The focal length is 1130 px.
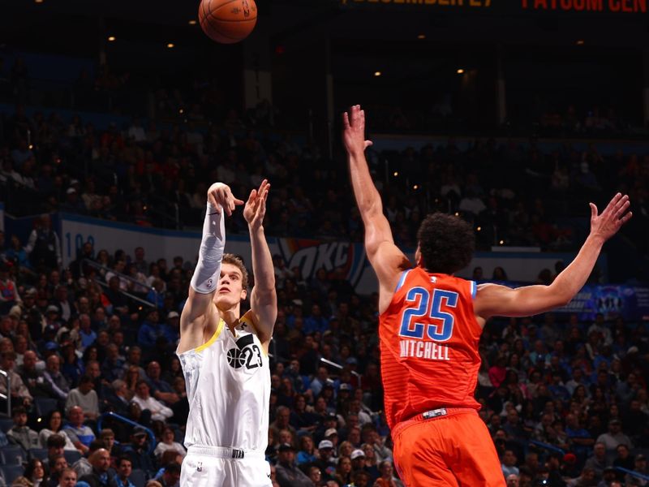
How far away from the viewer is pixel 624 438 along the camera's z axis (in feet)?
61.9

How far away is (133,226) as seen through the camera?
856 inches

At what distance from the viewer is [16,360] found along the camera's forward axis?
577 inches

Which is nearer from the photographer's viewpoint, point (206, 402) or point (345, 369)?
point (206, 402)

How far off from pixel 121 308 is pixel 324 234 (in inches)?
276

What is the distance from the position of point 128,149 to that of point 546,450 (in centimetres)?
1024

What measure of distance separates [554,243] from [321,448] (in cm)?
1206

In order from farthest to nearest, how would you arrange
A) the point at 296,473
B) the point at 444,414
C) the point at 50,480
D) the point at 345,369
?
the point at 345,369, the point at 296,473, the point at 50,480, the point at 444,414

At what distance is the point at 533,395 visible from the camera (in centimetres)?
1964

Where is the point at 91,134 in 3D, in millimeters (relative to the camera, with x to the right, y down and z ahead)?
(-4667, -2183, 22578)

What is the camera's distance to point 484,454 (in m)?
5.48

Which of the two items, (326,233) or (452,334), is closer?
(452,334)

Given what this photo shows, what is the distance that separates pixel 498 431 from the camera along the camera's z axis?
17047 mm

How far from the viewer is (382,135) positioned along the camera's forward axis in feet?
93.3

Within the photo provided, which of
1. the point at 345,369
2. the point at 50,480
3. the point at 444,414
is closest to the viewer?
the point at 444,414

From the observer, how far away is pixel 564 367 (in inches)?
843

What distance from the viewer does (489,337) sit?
21672 millimetres

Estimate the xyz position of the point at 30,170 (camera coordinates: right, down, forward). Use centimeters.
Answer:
(-535, -133, 2052)

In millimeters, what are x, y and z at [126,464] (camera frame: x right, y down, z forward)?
(-2188, 2449, 12500)

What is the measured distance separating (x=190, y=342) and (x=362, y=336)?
13.9 metres

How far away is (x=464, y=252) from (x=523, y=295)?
0.36 meters

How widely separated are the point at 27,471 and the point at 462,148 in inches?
751

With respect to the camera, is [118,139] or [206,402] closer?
[206,402]
